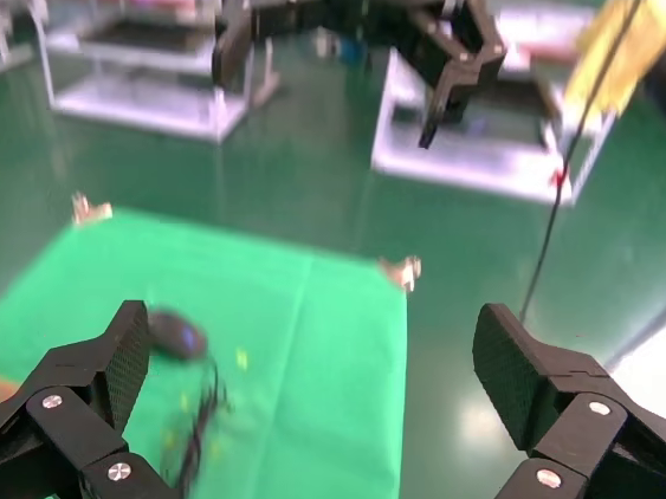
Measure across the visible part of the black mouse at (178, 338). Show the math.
Actual size ~ 5.6 cm
Edges: (178, 315), (178, 358)
Apparent size = 358 - 315 = 43 px
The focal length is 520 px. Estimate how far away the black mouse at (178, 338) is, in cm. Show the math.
Distance = focal length * actual size / apparent size = 520 * 5.6 / 43 = 67.7 cm
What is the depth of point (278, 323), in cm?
71.1
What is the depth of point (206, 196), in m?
2.275
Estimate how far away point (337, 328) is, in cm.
71.2
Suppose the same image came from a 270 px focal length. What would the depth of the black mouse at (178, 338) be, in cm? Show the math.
Distance = focal length * actual size / apparent size = 270 * 5.6 / 43 = 35.2 cm
